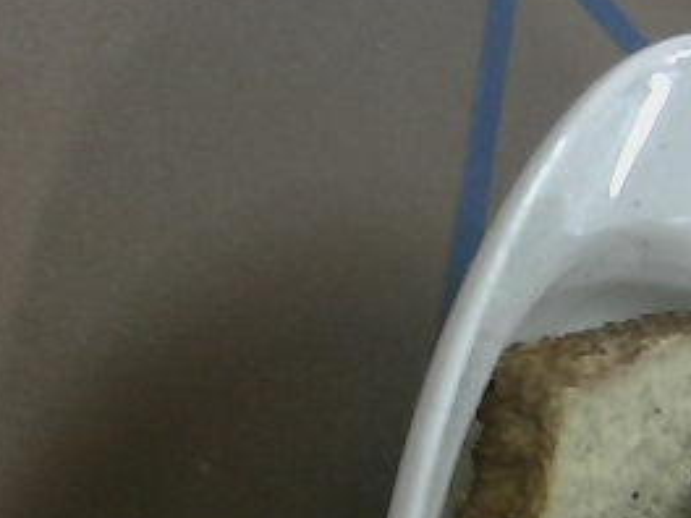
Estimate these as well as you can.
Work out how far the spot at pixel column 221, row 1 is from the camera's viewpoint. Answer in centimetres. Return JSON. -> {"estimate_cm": 19.9}
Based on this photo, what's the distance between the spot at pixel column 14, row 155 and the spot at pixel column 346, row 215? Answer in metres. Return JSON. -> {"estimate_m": 0.071}
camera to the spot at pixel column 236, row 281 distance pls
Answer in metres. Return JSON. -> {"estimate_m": 0.193}
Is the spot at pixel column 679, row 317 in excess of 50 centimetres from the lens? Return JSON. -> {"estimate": false}
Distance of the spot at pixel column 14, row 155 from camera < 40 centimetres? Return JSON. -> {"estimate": true}
